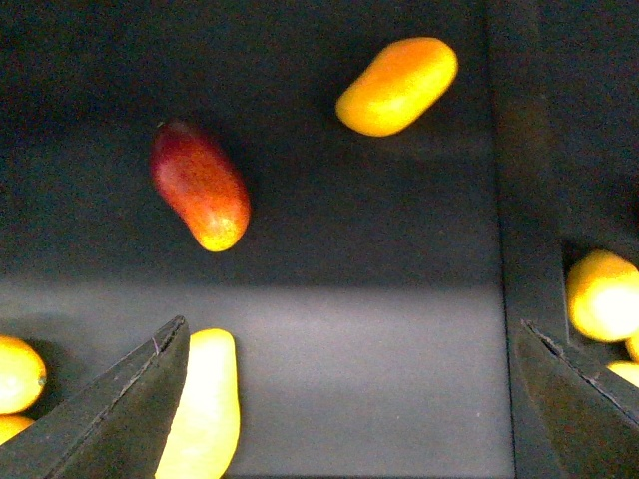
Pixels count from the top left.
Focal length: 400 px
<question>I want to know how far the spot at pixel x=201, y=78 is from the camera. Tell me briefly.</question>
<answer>Looking through the camera, the spot at pixel x=201, y=78 is about 40.5cm away.</answer>
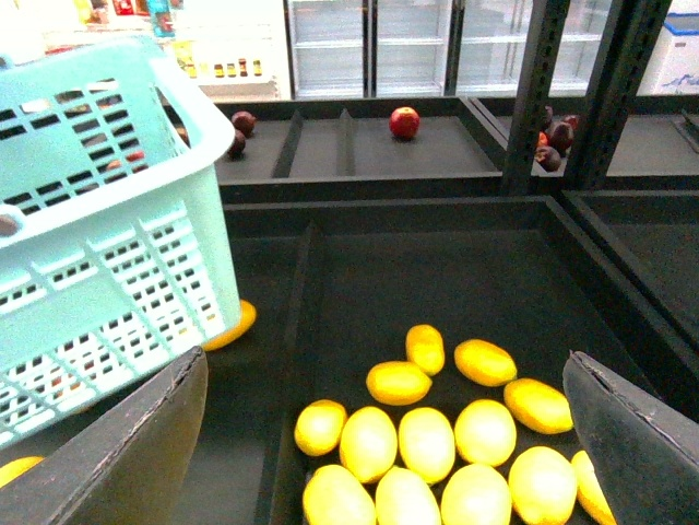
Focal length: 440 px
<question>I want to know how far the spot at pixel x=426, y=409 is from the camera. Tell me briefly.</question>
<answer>Looking through the camera, the spot at pixel x=426, y=409 is about 54.0cm away.</answer>
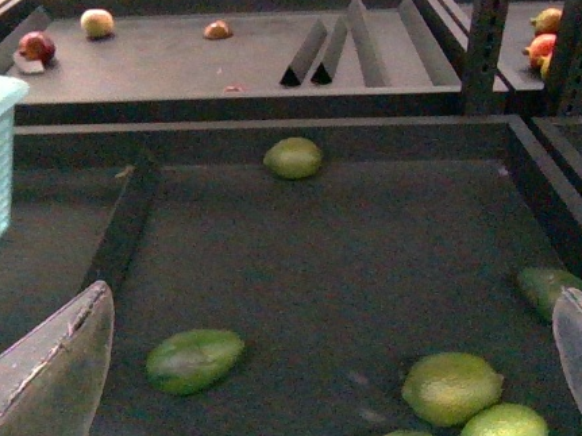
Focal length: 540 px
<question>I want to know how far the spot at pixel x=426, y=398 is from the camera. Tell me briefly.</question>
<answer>Looking through the camera, the spot at pixel x=426, y=398 is about 49.1cm away.</answer>
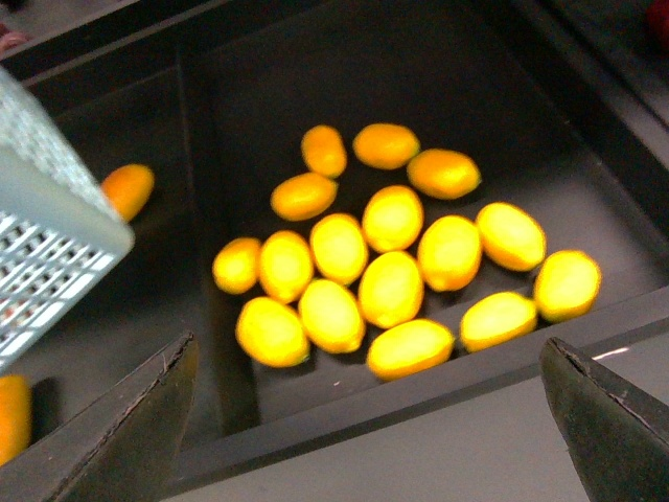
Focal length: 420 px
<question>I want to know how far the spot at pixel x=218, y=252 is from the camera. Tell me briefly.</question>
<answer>Looking through the camera, the spot at pixel x=218, y=252 is about 48.6cm away.</answer>
